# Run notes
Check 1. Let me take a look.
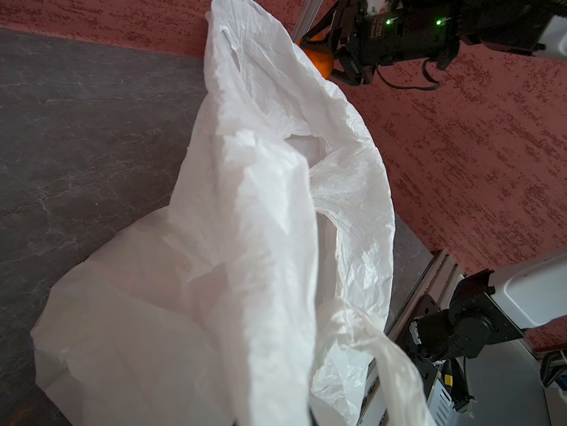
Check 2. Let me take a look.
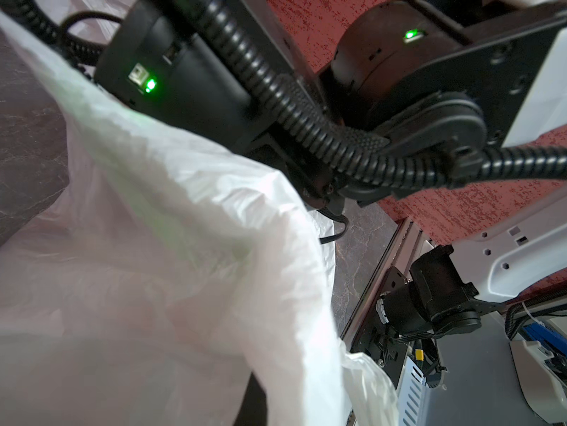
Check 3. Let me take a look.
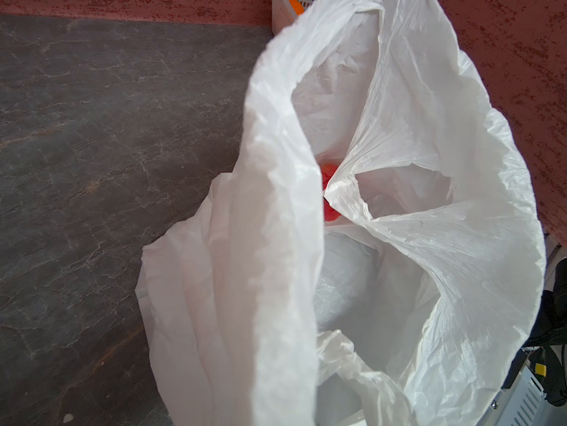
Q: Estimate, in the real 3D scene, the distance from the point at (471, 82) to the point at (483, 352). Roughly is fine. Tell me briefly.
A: Close to 16 cm.
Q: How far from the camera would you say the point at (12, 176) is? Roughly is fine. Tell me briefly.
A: About 26 cm.
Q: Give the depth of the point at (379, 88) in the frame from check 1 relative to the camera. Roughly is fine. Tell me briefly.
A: 67 cm or so.
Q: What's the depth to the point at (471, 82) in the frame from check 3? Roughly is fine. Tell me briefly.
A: About 15 cm from the camera.
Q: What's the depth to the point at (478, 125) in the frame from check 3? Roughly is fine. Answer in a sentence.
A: The camera is 16 cm from the point at (478, 125) in the frame from check 3.
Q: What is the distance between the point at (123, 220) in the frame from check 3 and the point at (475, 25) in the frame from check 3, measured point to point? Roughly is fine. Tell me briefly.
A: Around 80 cm.
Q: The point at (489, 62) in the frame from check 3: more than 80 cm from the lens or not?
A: no
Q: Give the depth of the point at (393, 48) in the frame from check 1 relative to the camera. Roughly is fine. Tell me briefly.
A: Approximately 31 cm.
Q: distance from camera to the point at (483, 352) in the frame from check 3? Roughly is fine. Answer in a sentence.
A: That's 16 cm.
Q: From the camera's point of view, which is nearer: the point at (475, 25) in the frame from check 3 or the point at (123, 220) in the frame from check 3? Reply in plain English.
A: The point at (123, 220) in the frame from check 3, it seems.
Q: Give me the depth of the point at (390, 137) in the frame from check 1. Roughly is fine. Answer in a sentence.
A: It's about 68 cm away.
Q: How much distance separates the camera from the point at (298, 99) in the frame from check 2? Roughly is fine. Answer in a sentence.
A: I'd estimate 8 cm.
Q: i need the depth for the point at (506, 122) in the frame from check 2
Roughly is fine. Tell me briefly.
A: 10 cm.
